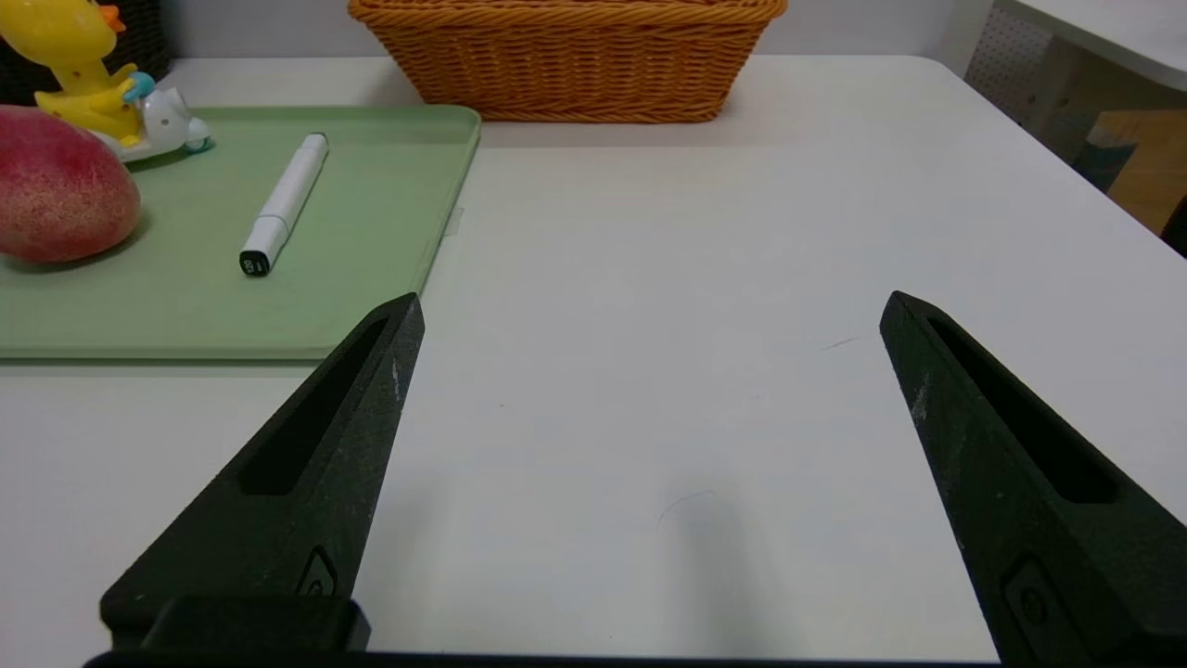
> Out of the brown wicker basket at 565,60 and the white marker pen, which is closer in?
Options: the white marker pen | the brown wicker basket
the white marker pen
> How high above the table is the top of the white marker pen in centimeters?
1.7 centimeters
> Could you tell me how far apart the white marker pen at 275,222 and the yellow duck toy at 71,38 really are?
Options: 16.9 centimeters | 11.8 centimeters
16.9 centimeters
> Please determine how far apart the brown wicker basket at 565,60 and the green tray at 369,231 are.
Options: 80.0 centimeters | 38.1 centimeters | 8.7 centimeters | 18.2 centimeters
18.2 centimeters
